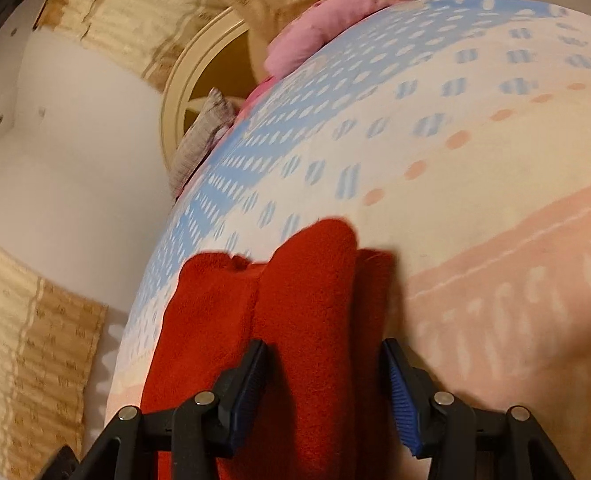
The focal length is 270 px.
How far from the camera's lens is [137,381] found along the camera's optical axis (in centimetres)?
42.2

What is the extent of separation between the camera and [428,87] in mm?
185

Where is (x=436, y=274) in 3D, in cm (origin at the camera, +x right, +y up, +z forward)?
(6.1, -1.4, 10.6)

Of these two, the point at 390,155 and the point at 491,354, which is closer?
the point at 491,354

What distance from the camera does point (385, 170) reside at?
0.169 meters

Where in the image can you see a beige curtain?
(26, 368)

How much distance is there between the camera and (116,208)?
75.23 inches

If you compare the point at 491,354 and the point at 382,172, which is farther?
the point at 382,172

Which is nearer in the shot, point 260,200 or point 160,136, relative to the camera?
point 260,200

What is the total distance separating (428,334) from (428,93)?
0.623ft

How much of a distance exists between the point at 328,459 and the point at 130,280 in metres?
2.098

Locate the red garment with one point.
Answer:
(310, 306)

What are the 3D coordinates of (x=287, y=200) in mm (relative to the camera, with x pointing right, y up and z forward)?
(-8, 38, 259)

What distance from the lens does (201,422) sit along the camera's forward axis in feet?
0.201

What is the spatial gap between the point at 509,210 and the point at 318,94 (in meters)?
0.402

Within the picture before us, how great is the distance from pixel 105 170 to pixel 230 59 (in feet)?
4.435

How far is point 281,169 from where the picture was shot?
1.050 feet

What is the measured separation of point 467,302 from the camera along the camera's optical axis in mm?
88

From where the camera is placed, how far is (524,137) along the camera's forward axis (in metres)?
0.097
